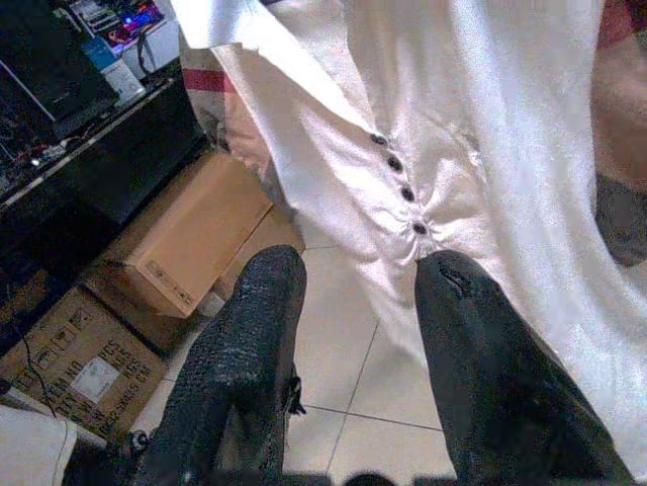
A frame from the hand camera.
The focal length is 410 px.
### What is the Euclidean distance between the white buttoned garment located at (445,133) and the point at (111,451) (cm)? A rough figure will do. Number only.
114

### Work out how far the white buttoned garment located at (445,133) is from the camera's viewpoint. Use cm. A rough figure will do. Number only.
23

### When you look at this picture and think about how far things are from the camera, which would you say is nearer, the point at (111,451) or the point at (446,253)?
point at (446,253)

### Depth of the point at (186,300) from the viewer (cm)? A rough figure will do. Number only.
107

